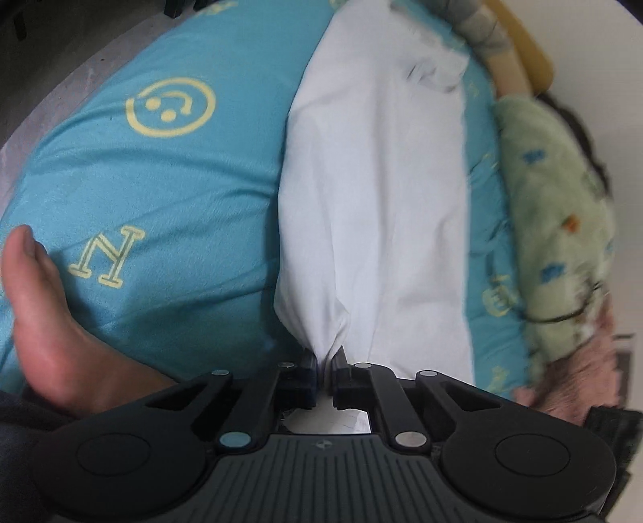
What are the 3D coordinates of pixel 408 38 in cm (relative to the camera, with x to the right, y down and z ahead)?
(16.0, -45.8, 41.7)

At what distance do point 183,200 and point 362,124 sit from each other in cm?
20.3

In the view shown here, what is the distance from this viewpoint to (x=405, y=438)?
6.0 cm

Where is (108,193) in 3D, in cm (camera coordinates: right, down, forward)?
(-17.1, -6.8, 18.5)

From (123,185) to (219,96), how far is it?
0.129m

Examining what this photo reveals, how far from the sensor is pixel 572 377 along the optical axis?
0.408 m

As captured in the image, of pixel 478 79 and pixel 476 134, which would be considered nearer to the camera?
pixel 476 134

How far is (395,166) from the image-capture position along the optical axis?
307 mm

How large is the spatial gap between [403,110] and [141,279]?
37.2cm

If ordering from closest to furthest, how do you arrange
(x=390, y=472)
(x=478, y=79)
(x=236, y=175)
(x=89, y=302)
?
1. (x=390, y=472)
2. (x=89, y=302)
3. (x=236, y=175)
4. (x=478, y=79)

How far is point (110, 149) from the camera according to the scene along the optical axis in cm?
18.6

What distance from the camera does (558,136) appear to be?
1.511ft

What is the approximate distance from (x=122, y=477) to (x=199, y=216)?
0.695 ft

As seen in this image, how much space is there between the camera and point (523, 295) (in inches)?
20.28

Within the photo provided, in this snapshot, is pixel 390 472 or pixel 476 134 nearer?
pixel 390 472

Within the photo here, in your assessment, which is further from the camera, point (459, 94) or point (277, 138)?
point (459, 94)

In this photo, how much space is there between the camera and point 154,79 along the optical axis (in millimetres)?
209

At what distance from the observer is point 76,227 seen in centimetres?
16.9

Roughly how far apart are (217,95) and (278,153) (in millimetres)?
90

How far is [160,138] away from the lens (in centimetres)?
21.0

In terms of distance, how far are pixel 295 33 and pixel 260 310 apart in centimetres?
36.5

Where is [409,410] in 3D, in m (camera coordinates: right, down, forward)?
(0.023, 0.035, 0.073)

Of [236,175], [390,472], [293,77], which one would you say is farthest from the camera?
[293,77]
